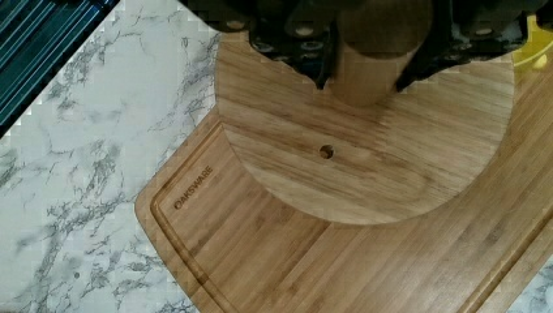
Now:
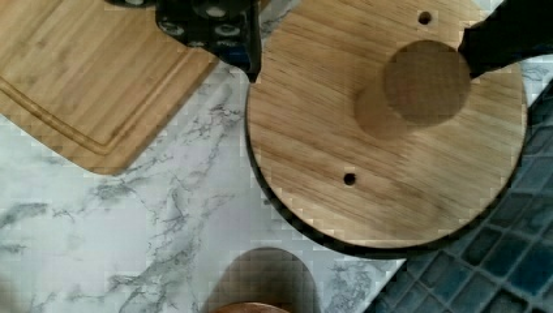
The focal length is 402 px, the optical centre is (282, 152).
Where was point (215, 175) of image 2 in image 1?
out of view
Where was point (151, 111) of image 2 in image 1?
out of view
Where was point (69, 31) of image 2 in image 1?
[324, 278]
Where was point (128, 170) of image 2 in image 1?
out of view
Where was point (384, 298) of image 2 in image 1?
out of view
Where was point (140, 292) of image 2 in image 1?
out of view
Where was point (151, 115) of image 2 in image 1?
out of view
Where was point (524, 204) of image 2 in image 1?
out of view
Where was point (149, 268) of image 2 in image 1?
out of view
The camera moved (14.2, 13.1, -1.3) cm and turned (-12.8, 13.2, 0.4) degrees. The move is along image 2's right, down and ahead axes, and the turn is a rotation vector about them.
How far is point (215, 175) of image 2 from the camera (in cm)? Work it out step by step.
Same point in image 1: out of view, so can't triangulate
Depth: about 36.2 cm
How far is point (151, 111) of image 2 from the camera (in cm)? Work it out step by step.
Same point in image 1: out of view, so can't triangulate
Depth: about 34.6 cm
